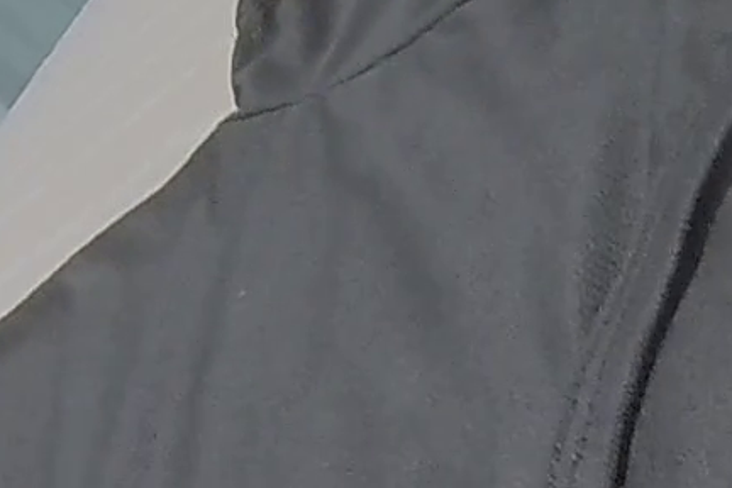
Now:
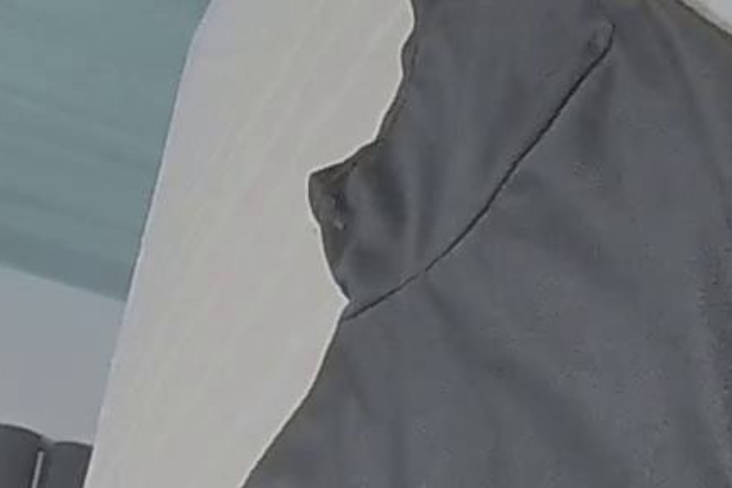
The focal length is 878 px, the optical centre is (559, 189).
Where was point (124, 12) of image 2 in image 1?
out of view
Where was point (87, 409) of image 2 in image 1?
out of view
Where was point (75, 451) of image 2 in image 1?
out of view
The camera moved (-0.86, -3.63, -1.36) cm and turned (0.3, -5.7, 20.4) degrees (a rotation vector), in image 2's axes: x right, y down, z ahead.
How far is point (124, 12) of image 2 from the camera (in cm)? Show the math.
Same point in image 1: out of view, so can't triangulate
Depth by eye ~ 185.1 cm
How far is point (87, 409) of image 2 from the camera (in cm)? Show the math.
Same point in image 1: out of view, so can't triangulate
Depth by eye ~ 243.7 cm
